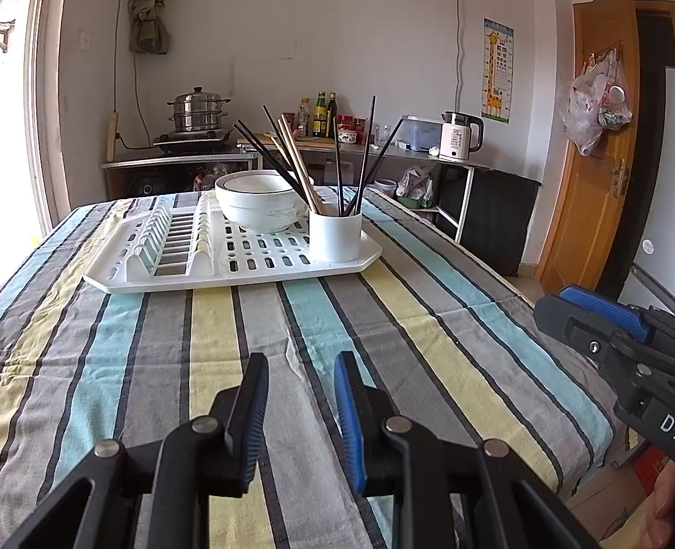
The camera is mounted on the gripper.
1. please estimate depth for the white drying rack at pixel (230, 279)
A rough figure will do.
It's roughly 35 centimeters from the lens.
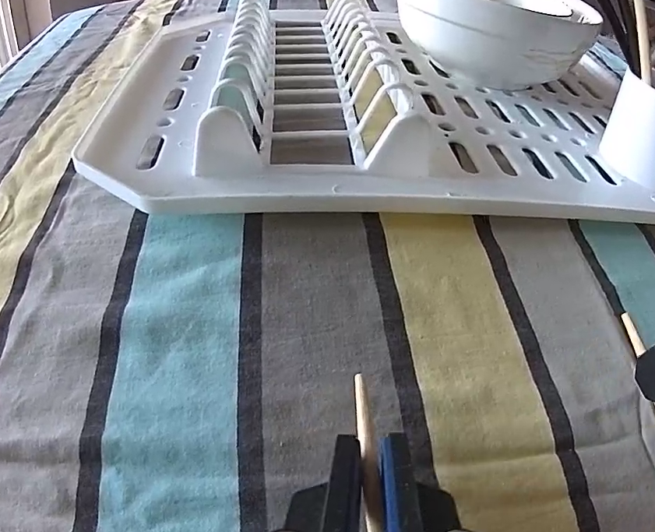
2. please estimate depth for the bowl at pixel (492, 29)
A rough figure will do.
It's roughly 26 centimeters from the lens.
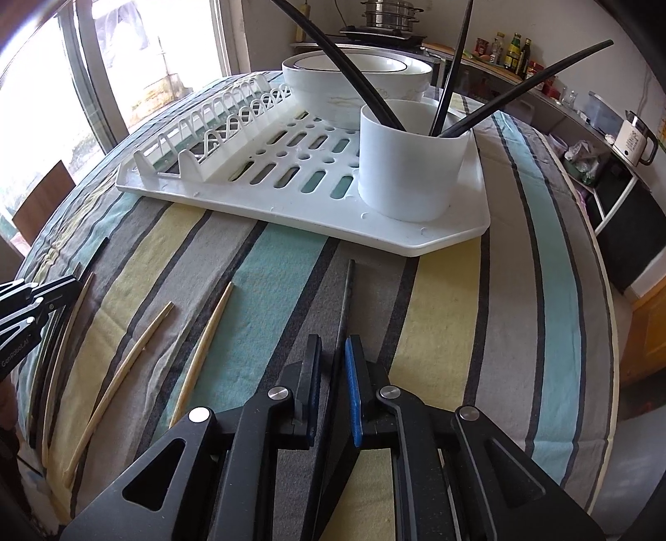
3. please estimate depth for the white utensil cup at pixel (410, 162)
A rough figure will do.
It's roughly 12 centimeters from the lens.
